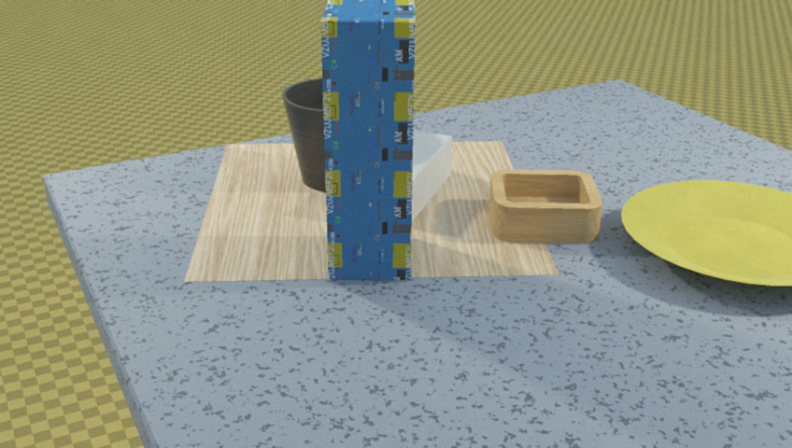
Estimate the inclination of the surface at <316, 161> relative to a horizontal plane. about 80°
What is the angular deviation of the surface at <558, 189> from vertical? about 0°
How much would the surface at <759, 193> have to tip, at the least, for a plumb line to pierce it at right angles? about 25°
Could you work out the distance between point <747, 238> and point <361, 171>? about 30.6 cm
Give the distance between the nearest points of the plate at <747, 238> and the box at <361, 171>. about 15.7 cm
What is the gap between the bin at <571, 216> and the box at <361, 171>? about 6.4 cm
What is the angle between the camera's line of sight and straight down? about 64°
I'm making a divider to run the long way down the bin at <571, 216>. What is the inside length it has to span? about 6.4 cm
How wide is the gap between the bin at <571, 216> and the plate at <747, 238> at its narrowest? about 1.5 cm
